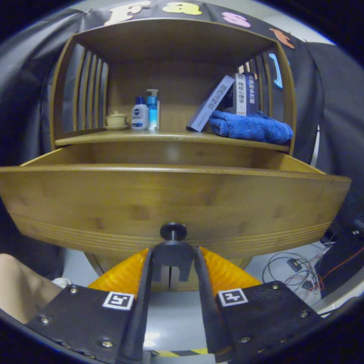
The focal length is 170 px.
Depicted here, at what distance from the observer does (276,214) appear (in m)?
0.17

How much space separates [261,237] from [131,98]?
0.68 m

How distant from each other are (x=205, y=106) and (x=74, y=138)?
379 mm

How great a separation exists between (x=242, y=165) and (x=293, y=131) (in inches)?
8.13

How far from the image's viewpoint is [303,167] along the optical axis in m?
0.25

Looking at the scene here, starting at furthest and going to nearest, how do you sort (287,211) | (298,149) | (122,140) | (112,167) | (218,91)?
(298,149)
(218,91)
(122,140)
(287,211)
(112,167)

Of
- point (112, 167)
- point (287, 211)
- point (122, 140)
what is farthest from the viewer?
point (122, 140)

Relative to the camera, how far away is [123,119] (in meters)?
0.54

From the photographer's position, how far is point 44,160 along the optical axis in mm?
227

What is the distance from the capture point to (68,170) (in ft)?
0.46

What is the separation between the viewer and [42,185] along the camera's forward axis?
0.479 feet

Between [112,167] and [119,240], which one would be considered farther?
[119,240]

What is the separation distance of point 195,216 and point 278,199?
0.320 ft

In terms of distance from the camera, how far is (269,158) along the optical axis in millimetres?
376

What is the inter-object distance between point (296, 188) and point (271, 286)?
141 millimetres

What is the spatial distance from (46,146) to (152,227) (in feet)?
2.60

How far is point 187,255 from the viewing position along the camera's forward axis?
0.13 metres

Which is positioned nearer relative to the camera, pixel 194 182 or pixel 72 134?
pixel 194 182

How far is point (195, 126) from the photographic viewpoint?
0.48 metres

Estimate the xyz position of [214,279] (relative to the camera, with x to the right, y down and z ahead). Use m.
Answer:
(0.022, 0.072, 0.088)

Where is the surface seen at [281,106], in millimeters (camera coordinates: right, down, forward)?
(537, -462, 676)

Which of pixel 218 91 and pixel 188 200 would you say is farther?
pixel 218 91

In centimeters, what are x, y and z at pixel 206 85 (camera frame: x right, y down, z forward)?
(10.7, -45.6, 56.9)
